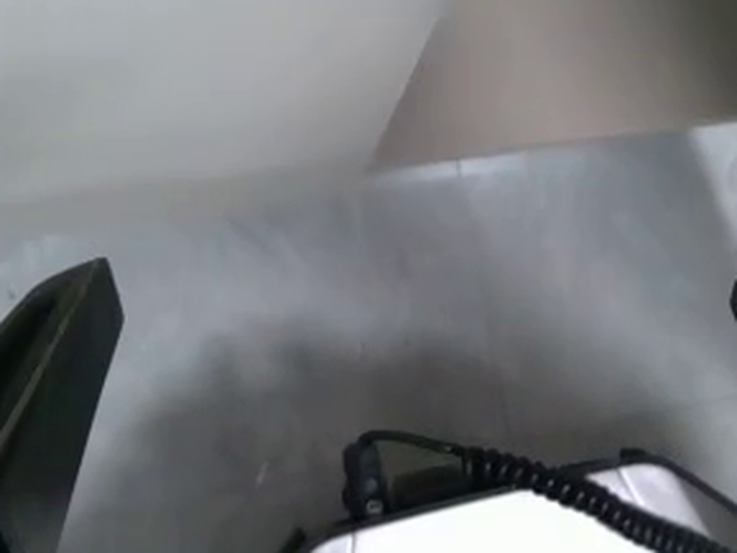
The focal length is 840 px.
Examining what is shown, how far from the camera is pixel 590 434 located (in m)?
0.779

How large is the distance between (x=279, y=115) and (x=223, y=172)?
0.096m

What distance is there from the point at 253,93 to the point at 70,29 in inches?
4.56

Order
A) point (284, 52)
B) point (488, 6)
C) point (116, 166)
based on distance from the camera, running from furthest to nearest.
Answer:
point (488, 6)
point (116, 166)
point (284, 52)

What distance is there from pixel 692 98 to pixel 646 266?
16.9 centimetres

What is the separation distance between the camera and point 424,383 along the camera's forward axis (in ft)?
2.500

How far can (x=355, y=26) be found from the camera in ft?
1.241

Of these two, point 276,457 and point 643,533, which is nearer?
point 643,533

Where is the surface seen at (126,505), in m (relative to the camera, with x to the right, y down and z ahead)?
(-0.206, 0.196, 0.697)

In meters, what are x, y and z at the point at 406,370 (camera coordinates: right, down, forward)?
(0.035, 0.088, 0.762)

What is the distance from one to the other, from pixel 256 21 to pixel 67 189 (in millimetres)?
229

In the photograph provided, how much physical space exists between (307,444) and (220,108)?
377mm

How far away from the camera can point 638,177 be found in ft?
2.789

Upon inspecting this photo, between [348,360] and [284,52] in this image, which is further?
[348,360]

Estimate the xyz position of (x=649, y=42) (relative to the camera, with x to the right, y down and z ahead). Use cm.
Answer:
(24.8, -20.7, 74.8)

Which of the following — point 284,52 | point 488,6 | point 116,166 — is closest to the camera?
point 284,52

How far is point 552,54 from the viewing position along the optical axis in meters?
0.729

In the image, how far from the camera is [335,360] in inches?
29.62

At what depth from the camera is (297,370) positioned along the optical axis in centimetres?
74.4

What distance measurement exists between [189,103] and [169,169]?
4.20 inches

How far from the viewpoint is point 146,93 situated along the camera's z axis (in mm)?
404

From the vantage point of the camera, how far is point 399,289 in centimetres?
77.7

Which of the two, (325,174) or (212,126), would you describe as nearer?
(212,126)
